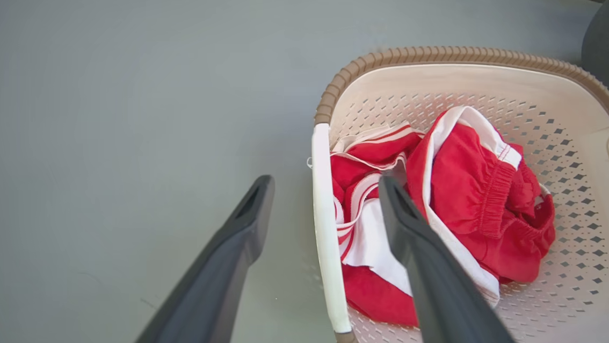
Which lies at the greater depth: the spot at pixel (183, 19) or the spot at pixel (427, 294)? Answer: It would be the spot at pixel (183, 19).
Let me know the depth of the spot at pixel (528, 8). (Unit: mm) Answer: I'd say 433 millimeters.
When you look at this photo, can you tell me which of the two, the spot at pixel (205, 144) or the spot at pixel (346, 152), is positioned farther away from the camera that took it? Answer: The spot at pixel (205, 144), I'd say.
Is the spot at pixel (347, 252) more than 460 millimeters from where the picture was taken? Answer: No.
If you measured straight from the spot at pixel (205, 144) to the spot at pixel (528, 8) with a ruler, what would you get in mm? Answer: 598 millimeters
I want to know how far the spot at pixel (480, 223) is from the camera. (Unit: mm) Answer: Somewhere near 211 millimeters.
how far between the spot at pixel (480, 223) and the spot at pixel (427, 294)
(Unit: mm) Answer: Just about 189 millimeters.
